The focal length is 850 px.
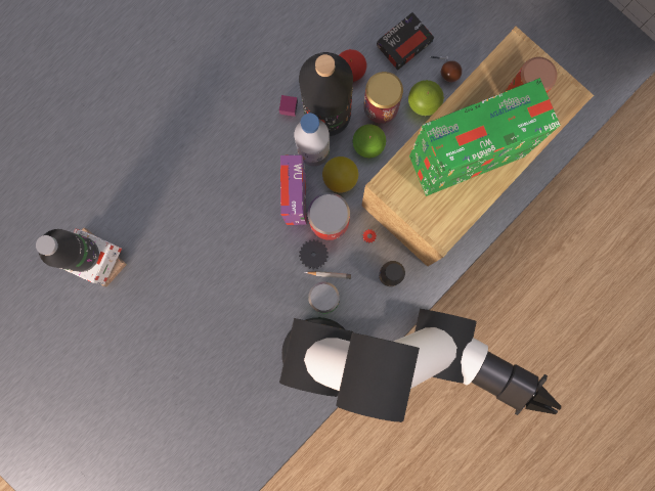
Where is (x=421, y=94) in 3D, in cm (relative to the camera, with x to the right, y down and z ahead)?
(17.0, -27.5, 155.6)

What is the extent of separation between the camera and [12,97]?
162.6cm

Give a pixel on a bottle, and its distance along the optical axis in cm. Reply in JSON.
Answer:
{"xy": [328, 90], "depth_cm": 135.1}

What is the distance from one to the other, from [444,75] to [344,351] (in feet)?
1.954

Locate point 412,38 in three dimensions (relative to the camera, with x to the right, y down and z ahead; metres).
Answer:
(0.160, -0.387, 1.596)

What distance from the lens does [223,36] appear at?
1.631m

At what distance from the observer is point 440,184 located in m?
1.271

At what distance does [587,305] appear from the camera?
2.435 metres

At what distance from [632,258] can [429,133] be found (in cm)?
151.3

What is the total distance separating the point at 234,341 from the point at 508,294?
3.616 ft

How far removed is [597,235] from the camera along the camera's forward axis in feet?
8.046

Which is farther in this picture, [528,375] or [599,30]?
[599,30]

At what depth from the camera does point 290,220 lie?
1.526 meters

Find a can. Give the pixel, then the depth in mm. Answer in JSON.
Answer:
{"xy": [329, 216], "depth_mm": 1488}

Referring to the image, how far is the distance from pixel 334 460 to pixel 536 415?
58.5 cm

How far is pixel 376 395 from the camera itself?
119.8cm

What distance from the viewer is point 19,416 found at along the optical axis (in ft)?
5.163

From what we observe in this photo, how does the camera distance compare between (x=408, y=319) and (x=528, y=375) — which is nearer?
(x=528, y=375)

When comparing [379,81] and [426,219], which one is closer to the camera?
[426,219]
